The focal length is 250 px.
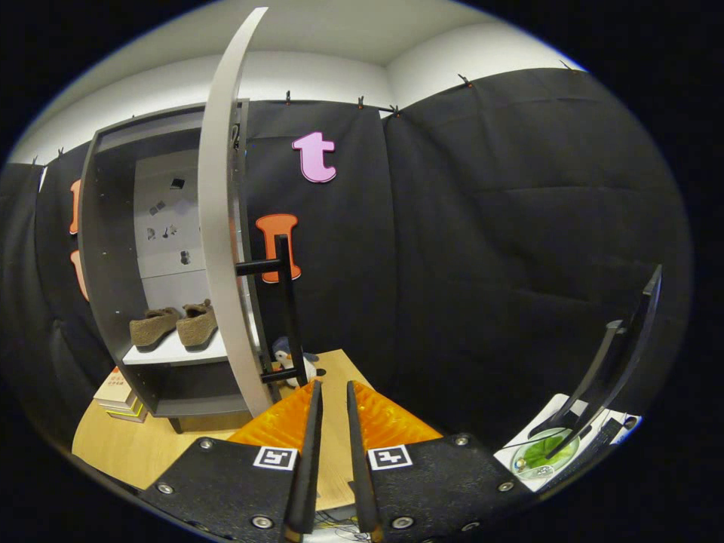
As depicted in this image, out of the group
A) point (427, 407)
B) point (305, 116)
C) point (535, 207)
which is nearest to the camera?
point (535, 207)

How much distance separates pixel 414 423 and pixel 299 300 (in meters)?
0.977

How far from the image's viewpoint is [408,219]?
1.097 meters

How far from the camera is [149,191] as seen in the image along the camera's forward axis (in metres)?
0.493

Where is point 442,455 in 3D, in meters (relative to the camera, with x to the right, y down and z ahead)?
(0.030, 0.069, 0.057)

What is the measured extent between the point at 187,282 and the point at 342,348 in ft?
2.594

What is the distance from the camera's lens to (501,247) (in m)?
0.784

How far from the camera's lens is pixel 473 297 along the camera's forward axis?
2.935 ft

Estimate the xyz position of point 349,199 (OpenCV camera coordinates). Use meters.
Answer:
(-0.048, -0.356, 1.023)

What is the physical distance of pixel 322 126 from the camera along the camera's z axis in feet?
2.998

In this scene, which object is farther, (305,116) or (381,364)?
(381,364)

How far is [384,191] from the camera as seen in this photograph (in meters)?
1.077

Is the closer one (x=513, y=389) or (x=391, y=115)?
(x=513, y=389)

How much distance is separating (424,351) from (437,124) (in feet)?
3.899

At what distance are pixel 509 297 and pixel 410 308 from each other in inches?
19.56

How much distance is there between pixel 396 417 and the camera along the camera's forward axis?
9.5 centimetres

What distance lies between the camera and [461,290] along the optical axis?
0.936 meters

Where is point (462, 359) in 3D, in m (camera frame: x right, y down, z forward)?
(0.441, 0.421, 0.936)

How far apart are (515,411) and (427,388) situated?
0.509 m

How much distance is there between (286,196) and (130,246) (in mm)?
629

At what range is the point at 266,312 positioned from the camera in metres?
0.905

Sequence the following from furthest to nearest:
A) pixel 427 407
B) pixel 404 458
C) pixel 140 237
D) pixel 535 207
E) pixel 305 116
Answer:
pixel 427 407 > pixel 305 116 > pixel 535 207 > pixel 140 237 > pixel 404 458

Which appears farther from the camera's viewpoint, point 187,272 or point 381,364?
point 381,364
